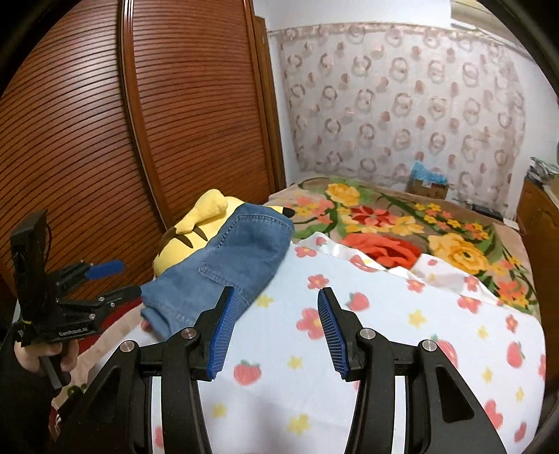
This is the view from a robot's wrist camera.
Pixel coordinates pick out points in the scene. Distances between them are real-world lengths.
Input: Determine the distance from the spot at pixel [259, 349] to the spot at pixel [334, 276].
Output: 17.4 centimetres
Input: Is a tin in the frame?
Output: no
Input: Locate a white flower-print sheet and estimate the distance from the camera (centimetres). It may not be in the frame, in which case answer "skip".
Output: [402, 332], 24.9 centimetres
Input: Point to a floral blanket, then give the depth in centimetres. It may not be in the frame, in which case answer "skip".
Output: [402, 223], 90.2 centimetres
Input: how far between the spot at pixel [317, 282] and the brown slatted wardrobe door near [157, 122]
It may not be in the frame, in which case answer "skip".
Output: 69.4 centimetres
